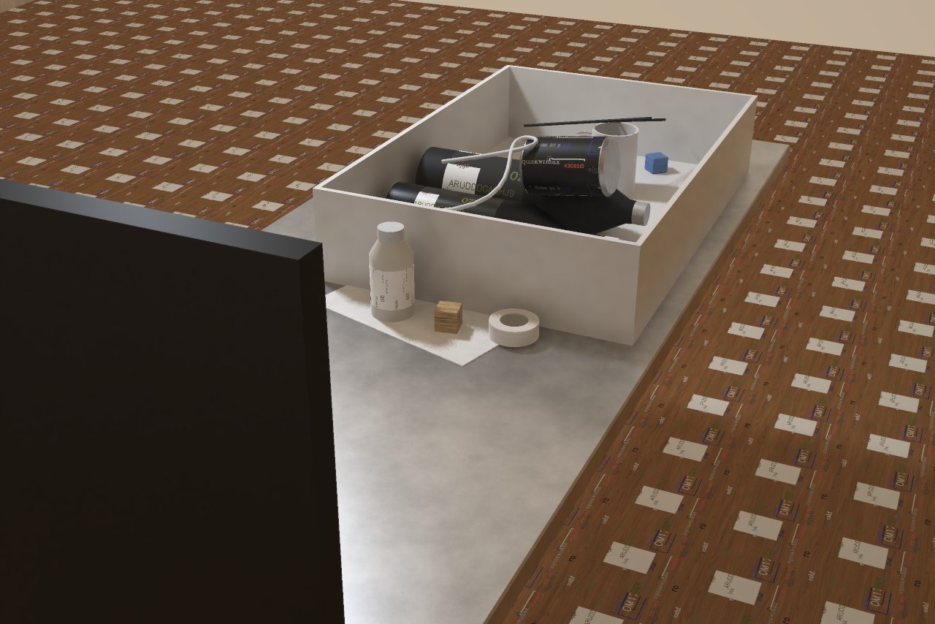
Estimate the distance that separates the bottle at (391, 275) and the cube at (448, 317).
Roughly 0.08 m.
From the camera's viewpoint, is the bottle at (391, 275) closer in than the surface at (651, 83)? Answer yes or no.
yes
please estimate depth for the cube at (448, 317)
Somewhere near 1.28 m.
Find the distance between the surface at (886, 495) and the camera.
Its depth is about 2.34 m.
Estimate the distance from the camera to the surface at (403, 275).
Approximately 1.29 m.
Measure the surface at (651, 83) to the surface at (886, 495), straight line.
I'd say 1.09 m.
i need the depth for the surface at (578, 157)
About 1.39 m from the camera.
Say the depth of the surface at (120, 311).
I'd estimate 0.56 m.
